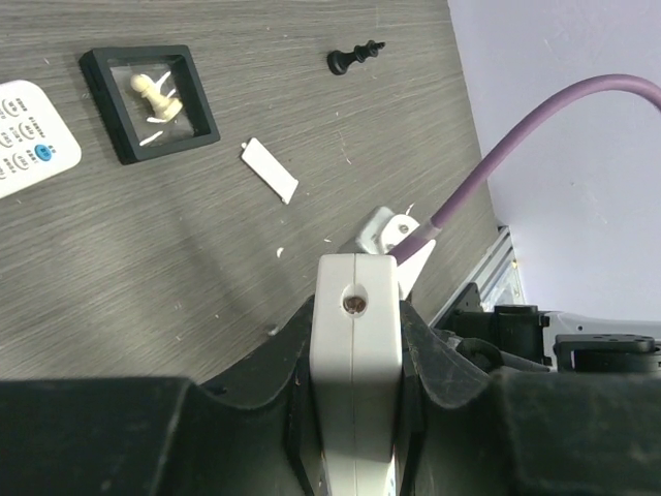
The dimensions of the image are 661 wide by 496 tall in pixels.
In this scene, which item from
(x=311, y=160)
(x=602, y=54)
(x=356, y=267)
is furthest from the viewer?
(x=602, y=54)

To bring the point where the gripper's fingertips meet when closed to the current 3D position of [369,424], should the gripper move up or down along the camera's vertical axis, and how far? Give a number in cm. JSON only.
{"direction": "down", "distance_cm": 2.1}

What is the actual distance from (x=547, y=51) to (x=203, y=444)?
0.797 metres

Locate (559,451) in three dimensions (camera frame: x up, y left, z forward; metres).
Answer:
(-0.014, -0.016, 0.030)

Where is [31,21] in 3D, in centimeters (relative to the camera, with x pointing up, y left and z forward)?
(13.1, 17.3, 27.0)

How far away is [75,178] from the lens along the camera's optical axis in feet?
0.925

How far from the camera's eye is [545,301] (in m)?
0.849

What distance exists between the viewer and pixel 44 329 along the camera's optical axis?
0.264 metres

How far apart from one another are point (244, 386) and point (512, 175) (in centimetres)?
80.7

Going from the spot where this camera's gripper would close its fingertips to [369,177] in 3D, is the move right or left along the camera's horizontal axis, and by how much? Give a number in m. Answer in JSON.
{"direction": "right", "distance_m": 0.037}

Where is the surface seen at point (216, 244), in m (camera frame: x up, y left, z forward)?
(0.003, 0.087, 0.353)

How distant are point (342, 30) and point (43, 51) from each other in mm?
310

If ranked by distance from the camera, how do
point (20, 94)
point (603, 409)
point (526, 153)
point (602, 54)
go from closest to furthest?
1. point (603, 409)
2. point (20, 94)
3. point (602, 54)
4. point (526, 153)

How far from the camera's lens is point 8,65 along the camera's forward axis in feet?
0.854

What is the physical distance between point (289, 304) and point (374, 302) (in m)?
0.312

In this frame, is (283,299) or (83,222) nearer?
(83,222)

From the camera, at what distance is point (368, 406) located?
9.5 centimetres

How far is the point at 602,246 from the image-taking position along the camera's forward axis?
2.457ft

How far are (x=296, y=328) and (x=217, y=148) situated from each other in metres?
0.281

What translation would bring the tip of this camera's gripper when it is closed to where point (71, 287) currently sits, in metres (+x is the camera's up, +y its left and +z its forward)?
(-0.005, 0.162, 0.127)

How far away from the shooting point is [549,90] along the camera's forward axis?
69.6cm

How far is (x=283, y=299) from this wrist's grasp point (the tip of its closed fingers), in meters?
0.258

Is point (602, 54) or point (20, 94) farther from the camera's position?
point (602, 54)

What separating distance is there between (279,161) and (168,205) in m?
0.117

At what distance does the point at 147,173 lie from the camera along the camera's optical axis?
0.316 meters

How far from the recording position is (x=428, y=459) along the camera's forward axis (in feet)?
0.207
